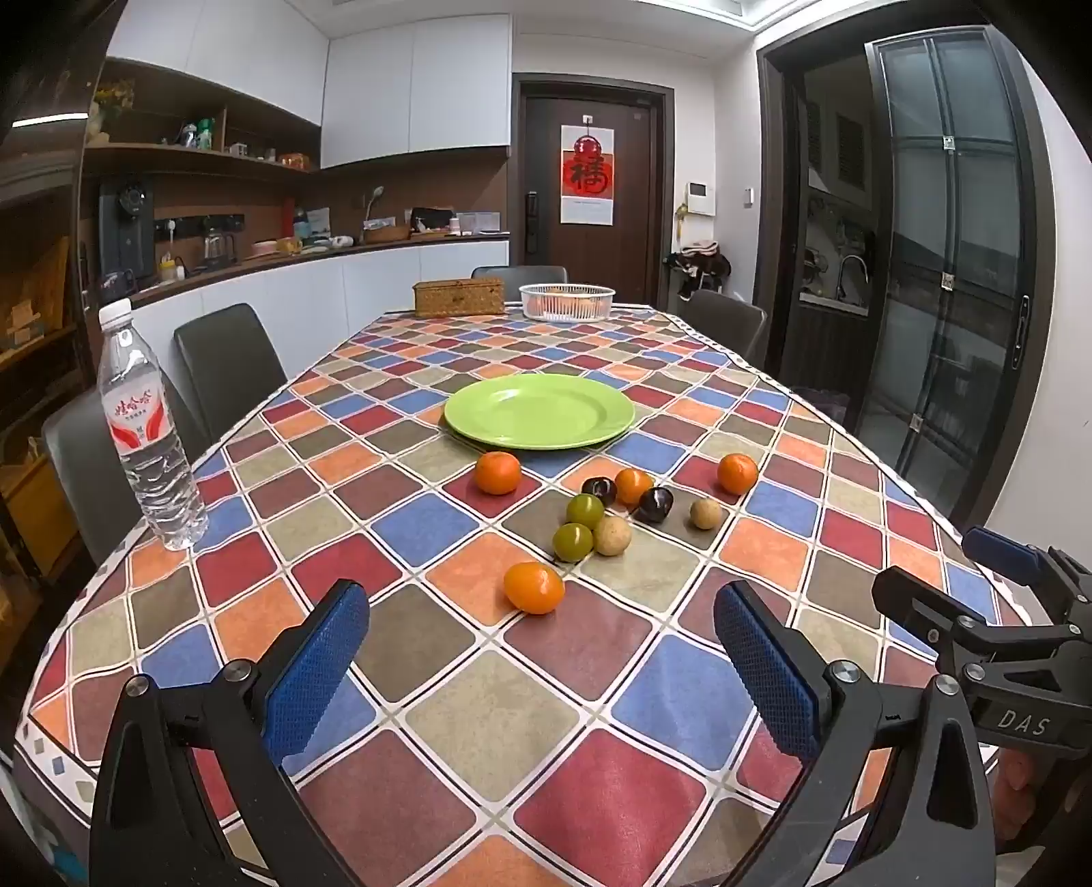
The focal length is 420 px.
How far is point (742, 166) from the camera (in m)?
1.683
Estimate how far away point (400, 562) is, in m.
0.288
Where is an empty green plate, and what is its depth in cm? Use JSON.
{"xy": [540, 411], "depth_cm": 51.2}
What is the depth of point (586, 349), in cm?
79.1
